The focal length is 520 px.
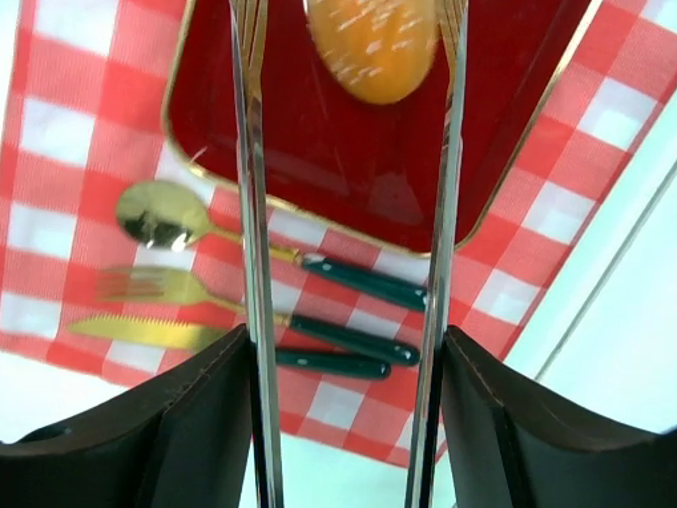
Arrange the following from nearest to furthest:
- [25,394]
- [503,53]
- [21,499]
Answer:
[21,499] < [503,53] < [25,394]

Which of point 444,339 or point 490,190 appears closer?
point 444,339

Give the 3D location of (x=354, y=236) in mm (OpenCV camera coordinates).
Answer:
(9, -9, 274)

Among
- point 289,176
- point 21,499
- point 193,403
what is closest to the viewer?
point 21,499

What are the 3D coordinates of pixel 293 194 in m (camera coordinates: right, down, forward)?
(-0.024, -0.031, 0.279)

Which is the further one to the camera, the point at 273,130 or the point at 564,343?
the point at 564,343

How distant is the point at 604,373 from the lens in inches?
13.14

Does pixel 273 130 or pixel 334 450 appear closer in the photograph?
pixel 273 130

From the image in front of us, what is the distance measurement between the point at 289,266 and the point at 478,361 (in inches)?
8.10

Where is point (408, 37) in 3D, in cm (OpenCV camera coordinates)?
(3.0, -9.0, 21.9)

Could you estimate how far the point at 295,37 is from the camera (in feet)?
0.831

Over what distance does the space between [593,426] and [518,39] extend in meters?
0.225

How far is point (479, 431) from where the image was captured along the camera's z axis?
9.1 cm

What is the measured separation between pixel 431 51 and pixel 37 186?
21.0 centimetres

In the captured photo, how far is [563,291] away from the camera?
312 millimetres

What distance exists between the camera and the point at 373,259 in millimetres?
301

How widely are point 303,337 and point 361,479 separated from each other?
130 mm

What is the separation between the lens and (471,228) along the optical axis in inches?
10.64

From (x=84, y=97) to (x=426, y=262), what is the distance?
0.196 metres

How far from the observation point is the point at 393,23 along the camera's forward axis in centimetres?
21.5

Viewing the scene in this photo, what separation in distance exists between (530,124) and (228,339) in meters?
0.189

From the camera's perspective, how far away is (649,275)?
30.5 centimetres

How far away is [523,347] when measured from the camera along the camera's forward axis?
32.8cm
